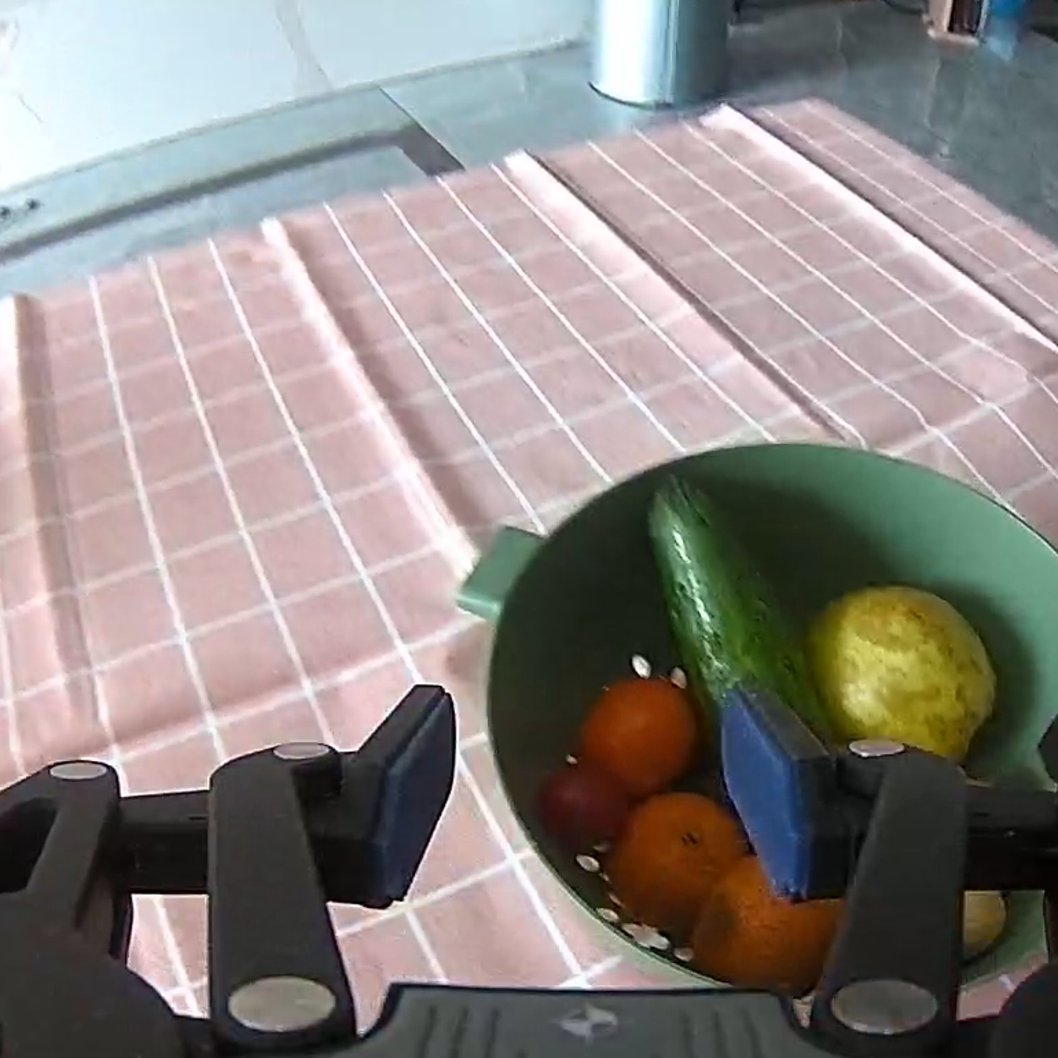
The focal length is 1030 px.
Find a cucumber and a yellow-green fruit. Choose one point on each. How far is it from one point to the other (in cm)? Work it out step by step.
Cucumber: at (730, 634), depth ≈ 30.8 cm
Yellow-green fruit: at (897, 664), depth ≈ 30.6 cm
Difference in the image plane ≈ 5.4 cm
Depth difference = 30.8 − 30.6 = 0.2 cm
Total distance = √(difference in the image plane² + depth difference²) = √(5.4² + 0.2²) = 5.4 cm
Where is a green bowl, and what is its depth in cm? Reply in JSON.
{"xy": [829, 521], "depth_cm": 35.4}
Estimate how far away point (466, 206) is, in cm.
62.0
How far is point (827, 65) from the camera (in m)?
1.89
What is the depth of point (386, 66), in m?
1.74
